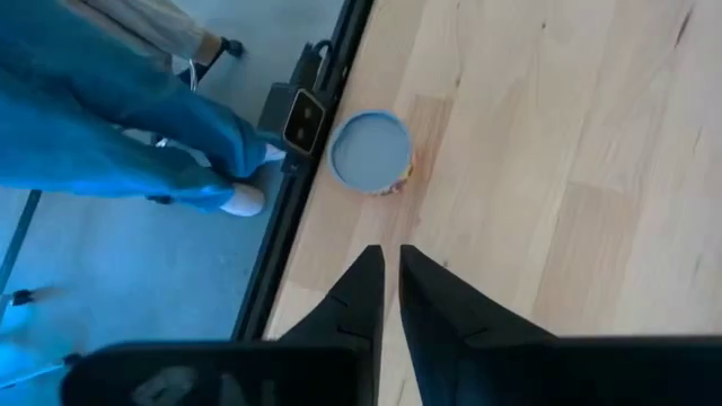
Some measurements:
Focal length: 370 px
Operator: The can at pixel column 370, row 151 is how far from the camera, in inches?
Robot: 10.9
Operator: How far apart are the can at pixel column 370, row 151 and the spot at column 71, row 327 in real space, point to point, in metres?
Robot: 1.688
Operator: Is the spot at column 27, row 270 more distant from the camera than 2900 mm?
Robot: no
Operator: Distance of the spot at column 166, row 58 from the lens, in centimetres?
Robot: 107.1
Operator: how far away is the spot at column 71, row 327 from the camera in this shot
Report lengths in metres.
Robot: 1.411
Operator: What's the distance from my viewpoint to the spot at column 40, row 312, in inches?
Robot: 58.1
